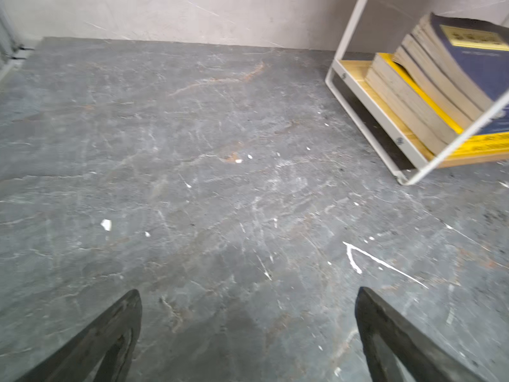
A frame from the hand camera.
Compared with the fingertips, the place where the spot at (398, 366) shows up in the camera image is lower.
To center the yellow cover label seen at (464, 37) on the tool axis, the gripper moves 9.3 inches right and 4.5 inches up.
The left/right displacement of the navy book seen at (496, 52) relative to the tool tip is 10.6 inches right.
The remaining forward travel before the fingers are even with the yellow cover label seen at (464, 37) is 8.2 inches.
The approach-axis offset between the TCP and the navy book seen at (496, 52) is 7.9 inches.
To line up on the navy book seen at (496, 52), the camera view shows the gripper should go up.
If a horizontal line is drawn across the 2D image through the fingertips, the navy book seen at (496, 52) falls above it.
